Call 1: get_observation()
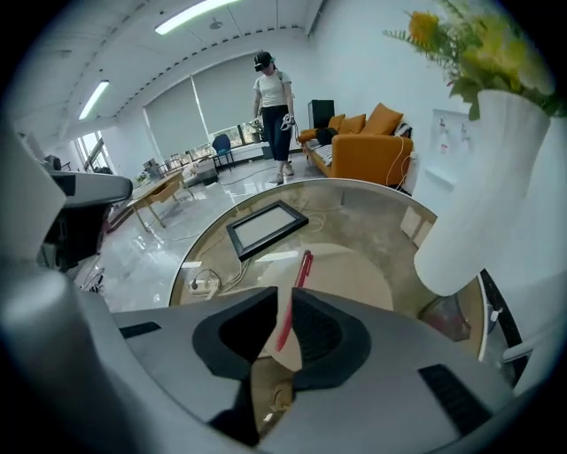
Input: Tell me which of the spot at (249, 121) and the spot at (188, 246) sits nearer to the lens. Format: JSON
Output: {"value": "spot at (188, 246)"}
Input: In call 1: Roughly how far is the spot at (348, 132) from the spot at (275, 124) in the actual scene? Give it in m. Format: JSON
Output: {"value_m": 0.84}
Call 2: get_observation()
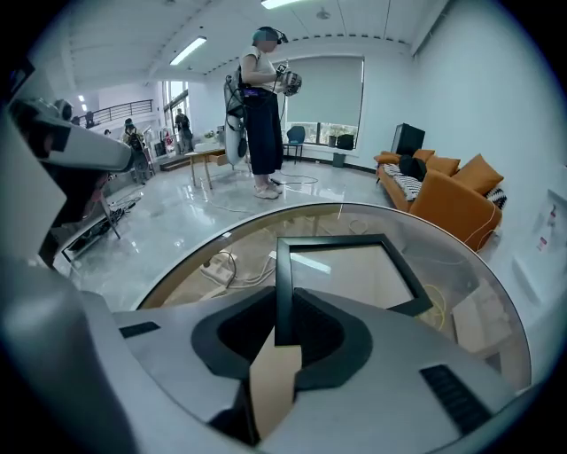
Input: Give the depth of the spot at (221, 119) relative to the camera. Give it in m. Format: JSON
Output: {"value_m": 3.35}
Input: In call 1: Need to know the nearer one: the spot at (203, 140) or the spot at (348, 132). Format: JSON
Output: {"value": "spot at (348, 132)"}
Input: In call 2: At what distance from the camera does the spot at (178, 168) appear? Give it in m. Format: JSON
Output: {"value_m": 2.88}
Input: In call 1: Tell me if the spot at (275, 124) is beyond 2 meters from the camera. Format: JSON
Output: {"value": false}
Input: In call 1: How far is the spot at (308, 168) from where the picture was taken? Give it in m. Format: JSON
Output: {"value_m": 1.88}
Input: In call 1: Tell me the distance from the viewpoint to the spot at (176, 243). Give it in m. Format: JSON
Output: {"value_m": 1.02}
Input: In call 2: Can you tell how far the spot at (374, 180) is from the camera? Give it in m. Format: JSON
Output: {"value_m": 2.02}
